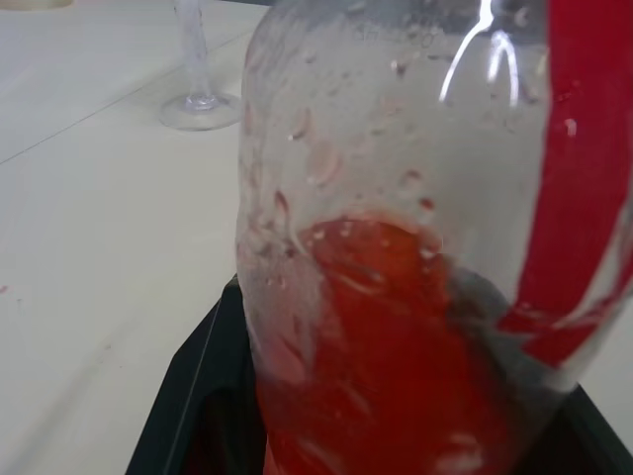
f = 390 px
The camera sees the point at [209, 346] at a depth of 6.6 cm.
The point at [248, 408] and the point at [86, 389] are 11.0 cm apart.
Relative to the camera, the point at [87, 385] sits at a depth of 14.2 cm.
The Euclidean distance from the point at [87, 385] to the point at [585, 405] measures 15.3 cm.
The camera sees the point at [86, 389] at a depth of 14.1 cm.
The z-distance from the camera to the point at [184, 358] is 6.5 cm.
In this photo, of the point at [248, 408] and the point at [174, 94], the one closer to the camera is the point at [248, 408].
The distance from the camera to the point at [585, 405] is 6.7 cm.
